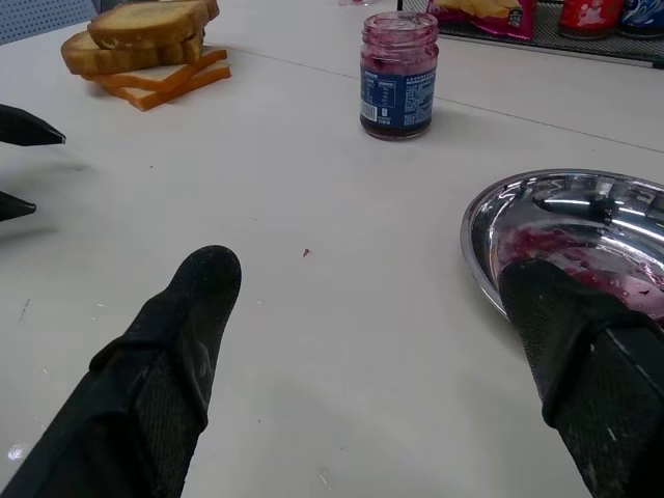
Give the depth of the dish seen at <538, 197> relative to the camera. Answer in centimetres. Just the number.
23.1

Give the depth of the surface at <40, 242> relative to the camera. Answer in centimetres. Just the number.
25.0

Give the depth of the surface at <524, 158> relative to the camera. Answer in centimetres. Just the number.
28.6

